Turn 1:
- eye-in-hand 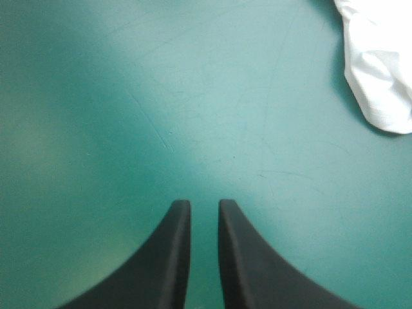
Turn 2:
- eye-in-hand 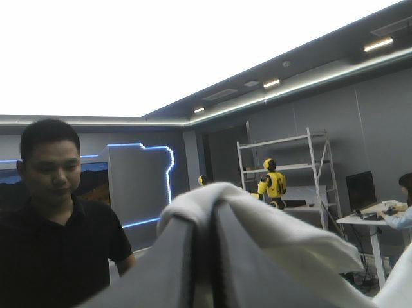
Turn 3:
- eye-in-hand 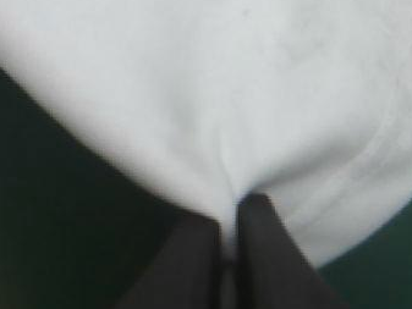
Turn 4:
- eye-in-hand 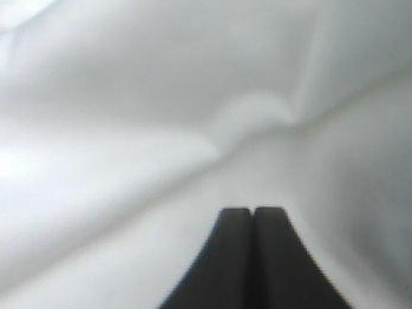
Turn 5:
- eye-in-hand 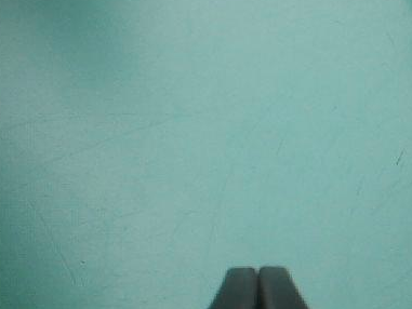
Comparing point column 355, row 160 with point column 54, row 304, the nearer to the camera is point column 54, row 304.
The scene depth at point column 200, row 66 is 514 mm.
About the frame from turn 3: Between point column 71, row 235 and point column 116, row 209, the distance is 16 mm.
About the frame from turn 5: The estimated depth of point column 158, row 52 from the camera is 518 mm.
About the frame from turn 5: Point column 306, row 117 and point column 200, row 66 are 112 mm apart.
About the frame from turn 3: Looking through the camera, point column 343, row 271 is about 202 mm away.
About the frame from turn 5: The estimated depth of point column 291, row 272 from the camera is 432 mm.
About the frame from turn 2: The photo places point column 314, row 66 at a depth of 4066 mm.
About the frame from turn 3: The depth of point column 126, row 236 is 198 mm.
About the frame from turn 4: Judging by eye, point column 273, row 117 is 170 mm from the camera.
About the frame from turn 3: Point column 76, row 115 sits 146 mm from the camera.
